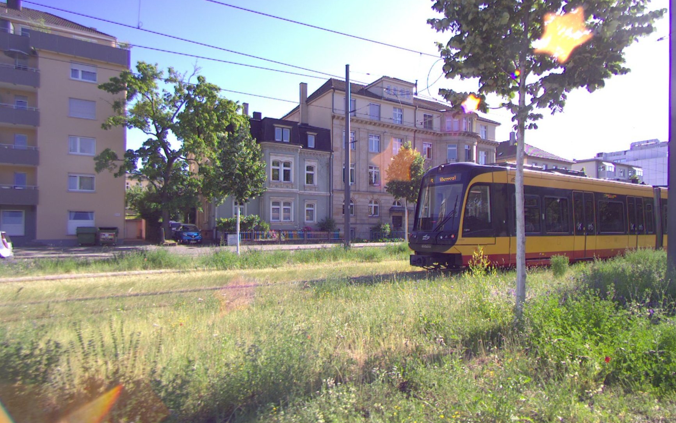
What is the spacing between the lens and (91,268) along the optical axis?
11.9m

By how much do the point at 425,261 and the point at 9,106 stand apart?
31465mm

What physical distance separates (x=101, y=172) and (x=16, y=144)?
8843 mm

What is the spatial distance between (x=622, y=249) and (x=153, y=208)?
34.3m

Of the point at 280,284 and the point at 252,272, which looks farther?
the point at 252,272

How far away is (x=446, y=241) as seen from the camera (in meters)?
11.0

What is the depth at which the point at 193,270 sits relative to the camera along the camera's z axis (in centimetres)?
1207

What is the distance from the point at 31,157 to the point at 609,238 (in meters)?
35.8

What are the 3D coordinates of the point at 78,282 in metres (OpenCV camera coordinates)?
(-5.94, 1.55, 8.71)

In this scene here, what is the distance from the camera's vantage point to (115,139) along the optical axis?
30.8 metres

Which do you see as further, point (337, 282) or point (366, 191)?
point (366, 191)

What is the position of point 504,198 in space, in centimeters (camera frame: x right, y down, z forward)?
(680, -52, 1583)

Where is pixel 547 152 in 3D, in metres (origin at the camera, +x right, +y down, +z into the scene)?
(36.49, -9.87, 67.42)

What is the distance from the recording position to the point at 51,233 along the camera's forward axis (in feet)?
93.5

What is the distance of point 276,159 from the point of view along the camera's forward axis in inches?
1559

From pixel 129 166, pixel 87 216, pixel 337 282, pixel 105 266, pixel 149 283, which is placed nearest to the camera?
pixel 337 282

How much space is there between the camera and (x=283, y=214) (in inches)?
1535

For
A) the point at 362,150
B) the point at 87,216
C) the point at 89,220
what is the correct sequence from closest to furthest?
the point at 89,220 < the point at 87,216 < the point at 362,150

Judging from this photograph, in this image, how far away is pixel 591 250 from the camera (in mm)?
14663

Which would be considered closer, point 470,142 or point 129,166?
point 129,166

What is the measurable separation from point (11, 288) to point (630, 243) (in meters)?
21.1

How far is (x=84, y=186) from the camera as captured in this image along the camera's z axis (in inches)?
1170

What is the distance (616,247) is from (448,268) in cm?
838
